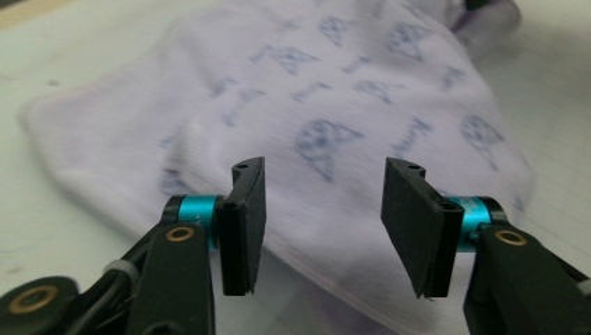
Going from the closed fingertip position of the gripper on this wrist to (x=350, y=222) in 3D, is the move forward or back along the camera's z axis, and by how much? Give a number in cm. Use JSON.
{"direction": "forward", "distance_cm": 4.1}

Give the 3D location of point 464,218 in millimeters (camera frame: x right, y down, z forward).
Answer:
(42, 13, 75)

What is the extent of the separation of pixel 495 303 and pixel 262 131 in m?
0.15

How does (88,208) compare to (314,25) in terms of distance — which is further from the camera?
(314,25)

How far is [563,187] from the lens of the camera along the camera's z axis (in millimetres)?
197

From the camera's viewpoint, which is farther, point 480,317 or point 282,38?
point 282,38

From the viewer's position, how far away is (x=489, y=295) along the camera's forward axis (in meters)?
0.06

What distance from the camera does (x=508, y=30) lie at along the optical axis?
0.29m

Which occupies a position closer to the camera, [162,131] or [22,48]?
[162,131]

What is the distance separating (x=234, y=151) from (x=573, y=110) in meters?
0.26

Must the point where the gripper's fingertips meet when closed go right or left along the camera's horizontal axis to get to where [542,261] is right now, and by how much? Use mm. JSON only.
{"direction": "right", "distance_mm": 40}

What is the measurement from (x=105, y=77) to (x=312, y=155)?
0.584 feet

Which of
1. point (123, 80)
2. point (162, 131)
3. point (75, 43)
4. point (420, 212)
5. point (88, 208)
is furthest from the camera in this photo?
point (75, 43)

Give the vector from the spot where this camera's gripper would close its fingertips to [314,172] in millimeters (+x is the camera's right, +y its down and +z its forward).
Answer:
(1, -5, 57)

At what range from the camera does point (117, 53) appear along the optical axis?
0.819 feet

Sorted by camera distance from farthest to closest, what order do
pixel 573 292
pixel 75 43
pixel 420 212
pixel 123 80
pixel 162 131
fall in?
pixel 75 43
pixel 123 80
pixel 162 131
pixel 420 212
pixel 573 292

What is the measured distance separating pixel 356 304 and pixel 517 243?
0.277 ft

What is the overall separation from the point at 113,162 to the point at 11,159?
0.06 metres

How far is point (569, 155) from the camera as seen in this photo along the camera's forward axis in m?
0.21

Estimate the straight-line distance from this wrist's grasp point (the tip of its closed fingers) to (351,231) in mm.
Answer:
47

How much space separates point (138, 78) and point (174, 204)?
0.622ft

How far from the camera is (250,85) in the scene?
0.22m

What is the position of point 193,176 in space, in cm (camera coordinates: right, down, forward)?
(-5.9, 0.5, 17.4)

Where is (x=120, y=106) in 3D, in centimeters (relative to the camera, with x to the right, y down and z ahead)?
(-12.6, -4.4, 21.6)

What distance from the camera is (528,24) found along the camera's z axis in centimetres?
30.3

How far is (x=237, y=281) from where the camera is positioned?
0.07m

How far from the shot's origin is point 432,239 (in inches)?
2.84
